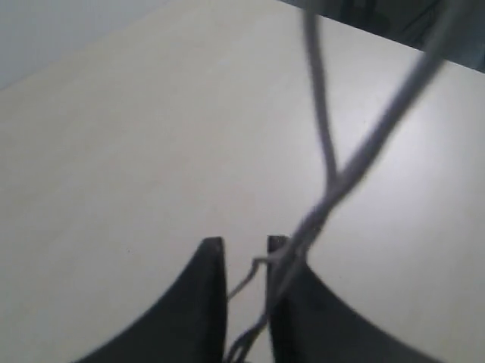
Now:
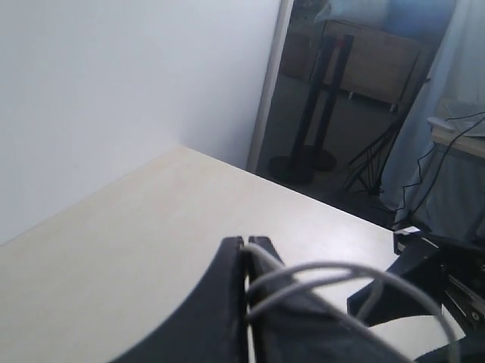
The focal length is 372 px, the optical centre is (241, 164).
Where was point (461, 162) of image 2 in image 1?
out of view
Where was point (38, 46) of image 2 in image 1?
out of view
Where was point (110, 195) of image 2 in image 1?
[129, 32]
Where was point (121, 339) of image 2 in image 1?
[162, 208]
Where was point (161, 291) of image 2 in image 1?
[209, 150]
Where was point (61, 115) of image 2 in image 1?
out of view
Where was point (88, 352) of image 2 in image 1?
[118, 223]
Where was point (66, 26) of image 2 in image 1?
out of view
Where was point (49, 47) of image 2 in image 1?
out of view
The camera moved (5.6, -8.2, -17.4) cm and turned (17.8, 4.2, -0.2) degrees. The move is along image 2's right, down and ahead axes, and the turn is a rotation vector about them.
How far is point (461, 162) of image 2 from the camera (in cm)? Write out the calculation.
Match in image 1: out of view, so can't triangulate
Depth ≈ 172.0 cm
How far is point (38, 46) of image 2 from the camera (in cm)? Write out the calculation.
Match in image 1: out of view, so can't triangulate
Depth ≈ 52.9 cm
